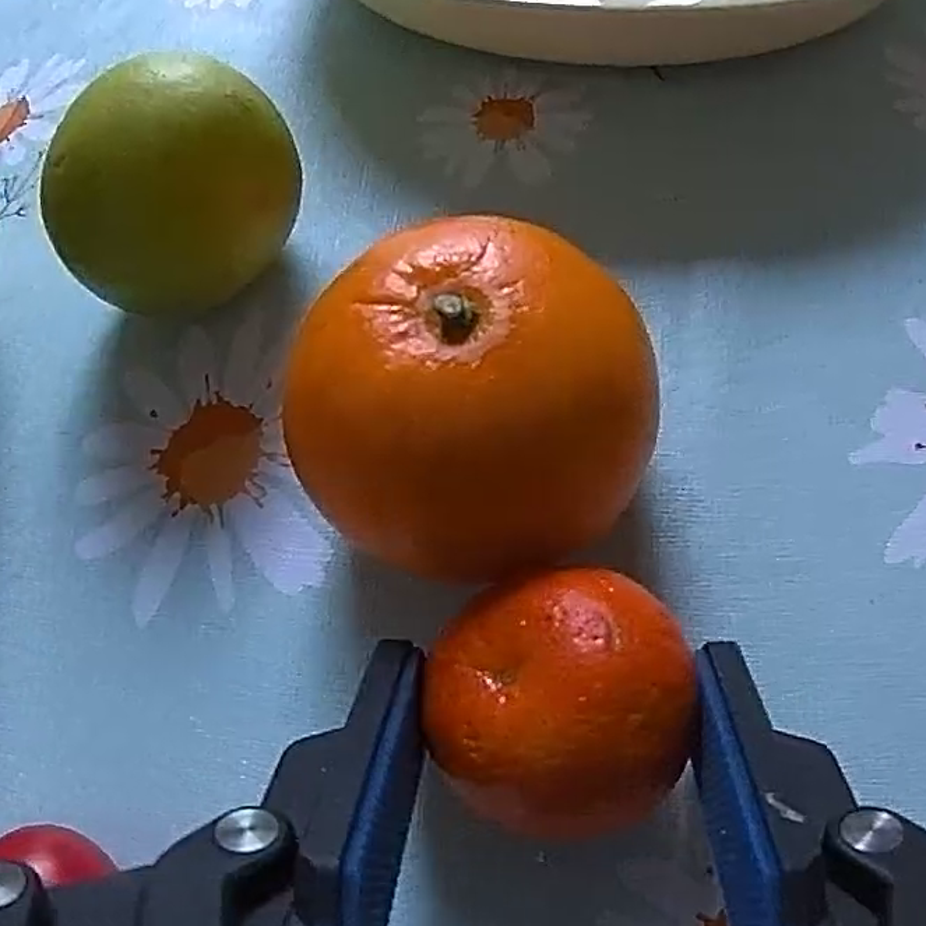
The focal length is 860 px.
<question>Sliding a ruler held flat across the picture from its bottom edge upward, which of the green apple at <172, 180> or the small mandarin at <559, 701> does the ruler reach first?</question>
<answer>the small mandarin</answer>
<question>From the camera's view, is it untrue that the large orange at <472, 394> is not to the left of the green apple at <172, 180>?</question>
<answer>no</answer>
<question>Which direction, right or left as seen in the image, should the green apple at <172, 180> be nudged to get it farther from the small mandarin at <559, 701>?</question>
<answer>left</answer>
